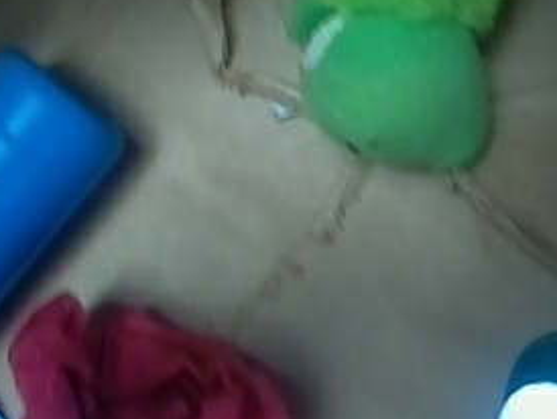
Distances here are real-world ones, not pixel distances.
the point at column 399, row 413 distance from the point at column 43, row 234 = 3in.
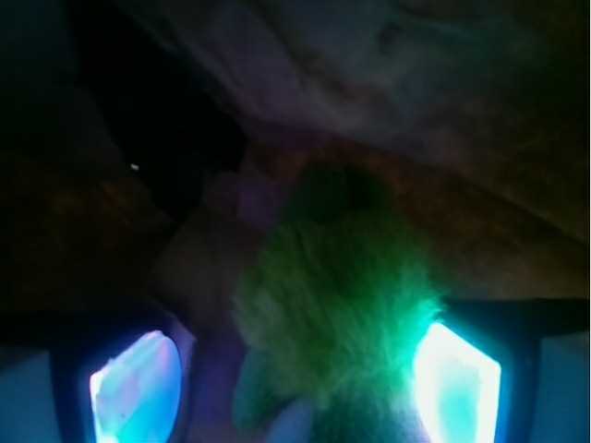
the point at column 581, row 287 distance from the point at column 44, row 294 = 5in.
